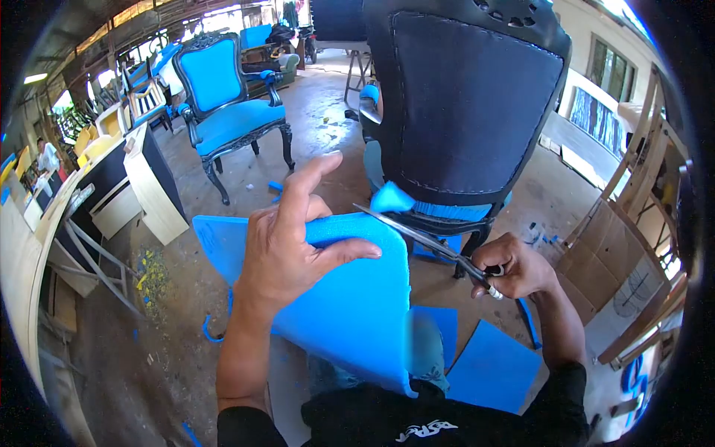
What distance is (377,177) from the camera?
73.1 centimetres

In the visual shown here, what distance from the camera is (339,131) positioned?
6.525ft

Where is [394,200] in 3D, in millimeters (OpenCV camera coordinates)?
(43, -18, 205)

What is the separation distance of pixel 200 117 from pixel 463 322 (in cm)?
190.5

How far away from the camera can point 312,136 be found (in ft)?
6.47

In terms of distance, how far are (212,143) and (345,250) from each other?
4.180 ft

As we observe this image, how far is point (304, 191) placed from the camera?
152 millimetres

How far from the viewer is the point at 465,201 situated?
0.60 meters

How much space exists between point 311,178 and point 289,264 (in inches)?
2.54

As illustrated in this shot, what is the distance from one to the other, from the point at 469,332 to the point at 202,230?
3.221 feet

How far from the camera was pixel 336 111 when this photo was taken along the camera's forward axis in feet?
7.67

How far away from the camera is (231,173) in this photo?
162.6 centimetres

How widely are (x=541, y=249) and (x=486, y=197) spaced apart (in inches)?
33.43

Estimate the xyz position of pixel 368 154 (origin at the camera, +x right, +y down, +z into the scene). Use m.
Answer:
(0.075, -0.235, 0.804)

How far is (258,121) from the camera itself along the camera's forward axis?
3.953 ft

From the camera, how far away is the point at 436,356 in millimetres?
558

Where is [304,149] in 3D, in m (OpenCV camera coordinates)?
(-0.350, -0.568, 1.771)
